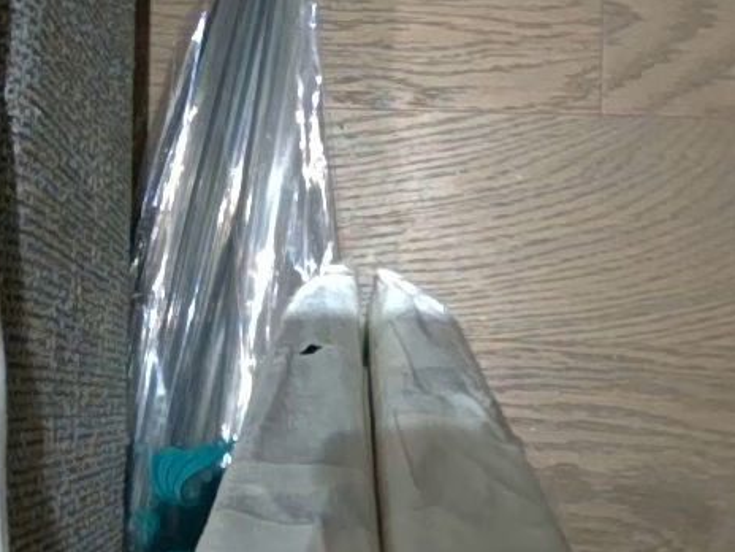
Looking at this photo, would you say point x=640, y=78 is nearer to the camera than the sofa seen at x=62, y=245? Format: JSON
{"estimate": false}
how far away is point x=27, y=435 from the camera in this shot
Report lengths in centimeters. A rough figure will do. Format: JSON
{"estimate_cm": 29}
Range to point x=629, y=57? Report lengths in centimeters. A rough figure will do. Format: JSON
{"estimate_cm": 63}
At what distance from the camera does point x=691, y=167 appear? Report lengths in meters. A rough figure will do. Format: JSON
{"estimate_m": 0.62}
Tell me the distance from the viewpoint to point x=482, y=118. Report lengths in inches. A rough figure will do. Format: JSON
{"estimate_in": 24}
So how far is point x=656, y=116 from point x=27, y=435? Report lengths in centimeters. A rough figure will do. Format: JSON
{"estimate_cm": 45}
